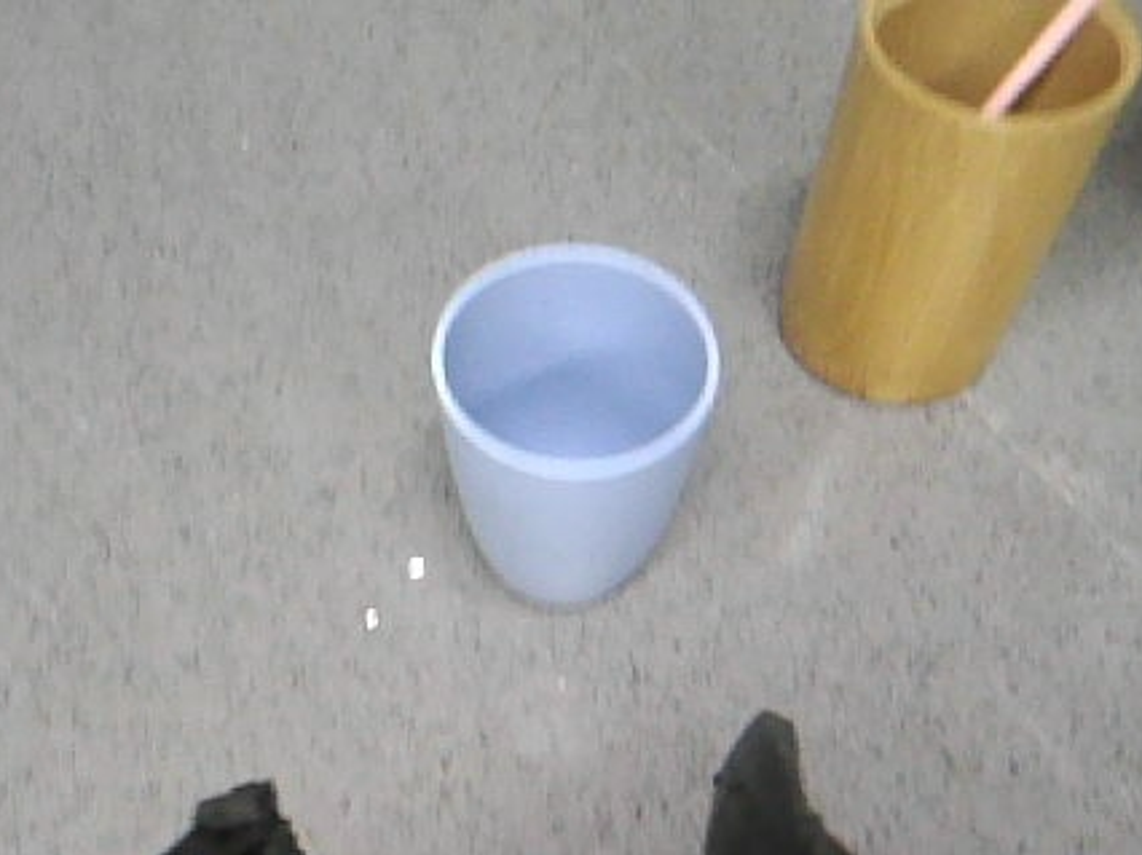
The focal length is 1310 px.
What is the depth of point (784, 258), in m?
0.515
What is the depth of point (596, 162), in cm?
54.0
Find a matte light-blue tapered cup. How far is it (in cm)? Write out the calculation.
Location: (575, 368)
Endpoints: (551, 244), (621, 583)
Apparent size = √((621 − 551)² + (583 − 244)²) = 346 px
True size ≈ 10.7 cm
Depth = focal length × true size / apparent size = 1310 × 10.7 / 346 = 40.5 cm
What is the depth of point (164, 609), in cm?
44.0
